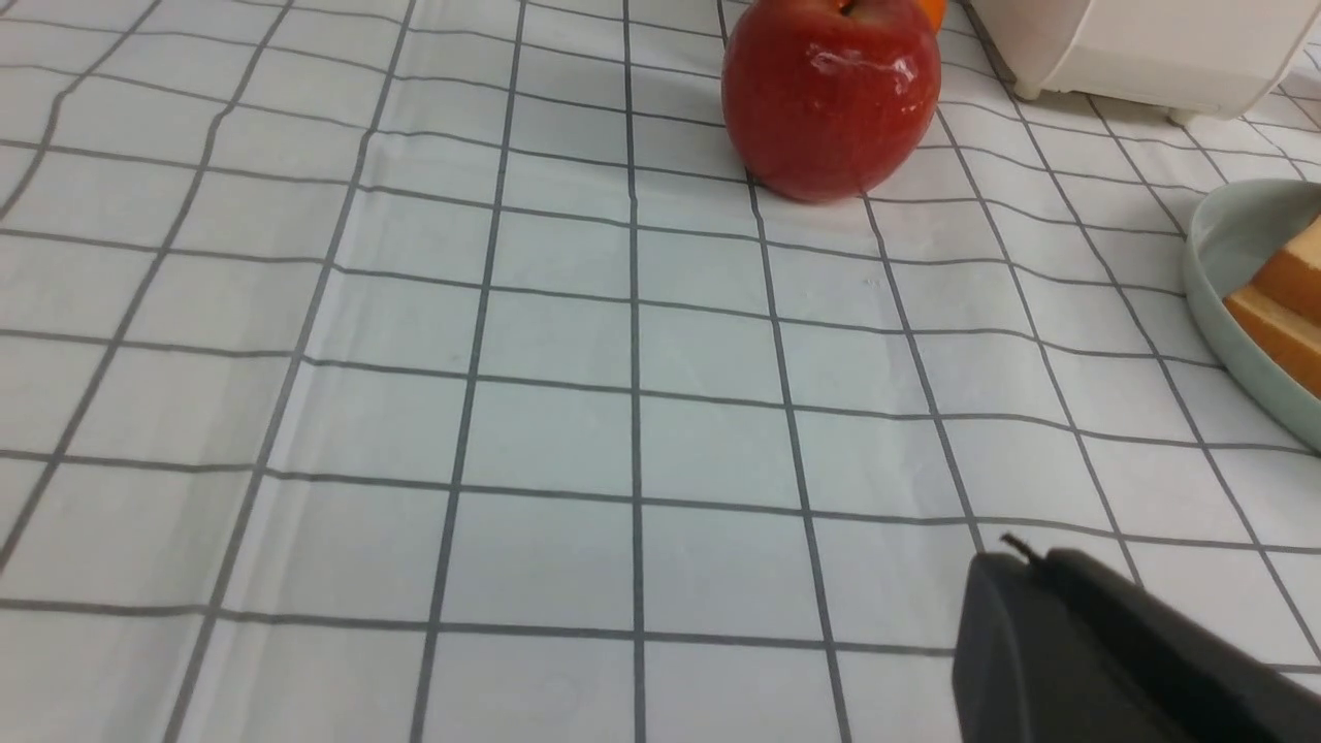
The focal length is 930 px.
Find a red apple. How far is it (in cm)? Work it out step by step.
Location: (831, 93)
Edges: (722, 102), (937, 102)
Apparent size = 937 - 722 = 215 px
Actual size ≈ 7.6 cm
Depth = focal length × actual size / apparent size = 930 × 7.6 / 215 = 32.9 cm
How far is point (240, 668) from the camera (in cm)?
19.1
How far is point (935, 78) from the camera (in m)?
0.331
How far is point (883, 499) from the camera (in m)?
0.262
